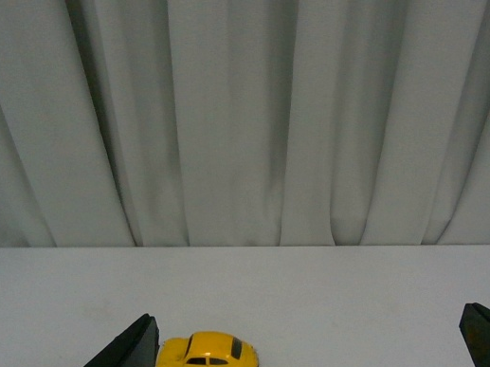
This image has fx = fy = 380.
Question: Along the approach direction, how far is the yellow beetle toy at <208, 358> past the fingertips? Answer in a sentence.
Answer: Projected onto the approach axis, the distance from the fingertips to the yellow beetle toy at <208, 358> comes to 15.8 cm.

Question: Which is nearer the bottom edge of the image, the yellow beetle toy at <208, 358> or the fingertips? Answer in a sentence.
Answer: The yellow beetle toy at <208, 358> is nearer the bottom of the image than the fingertips.

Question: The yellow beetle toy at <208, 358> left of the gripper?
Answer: Yes

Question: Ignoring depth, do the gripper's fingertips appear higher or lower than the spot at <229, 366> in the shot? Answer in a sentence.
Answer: In the shot, the gripper's fingertips appear higher than the spot at <229, 366>.

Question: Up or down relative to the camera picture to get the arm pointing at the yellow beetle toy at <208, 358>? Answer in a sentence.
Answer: To be aimed dead at the yellow beetle toy at <208, 358>, I should move in my camera view down.

